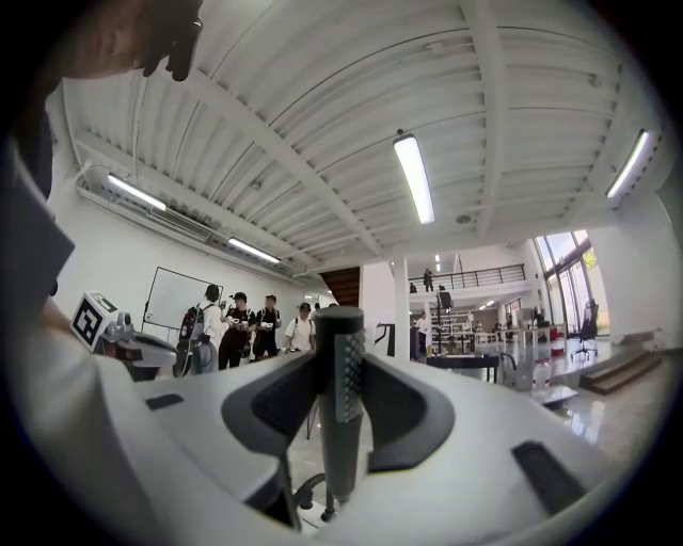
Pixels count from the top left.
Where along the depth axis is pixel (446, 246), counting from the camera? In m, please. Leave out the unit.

2.64

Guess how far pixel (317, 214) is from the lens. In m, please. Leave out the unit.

2.49

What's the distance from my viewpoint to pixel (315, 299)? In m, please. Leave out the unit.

5.62

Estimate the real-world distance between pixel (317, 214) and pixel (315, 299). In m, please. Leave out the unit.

3.72

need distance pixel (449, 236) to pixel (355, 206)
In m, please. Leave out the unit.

1.89

